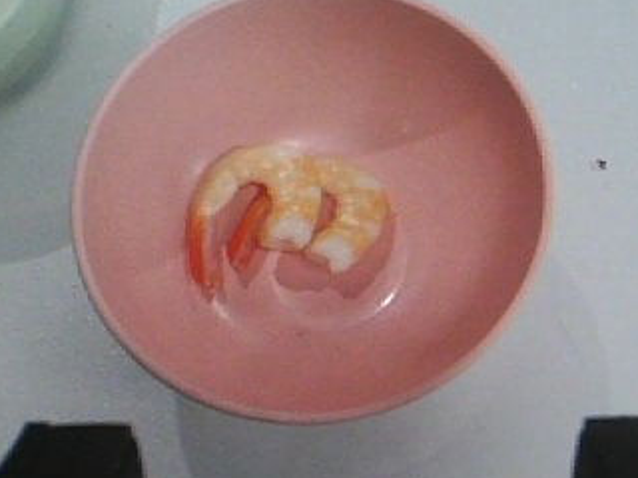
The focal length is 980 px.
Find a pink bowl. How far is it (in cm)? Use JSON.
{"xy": [357, 72], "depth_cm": 31.7}
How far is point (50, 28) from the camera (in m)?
0.329
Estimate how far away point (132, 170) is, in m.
0.300
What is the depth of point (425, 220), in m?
0.317
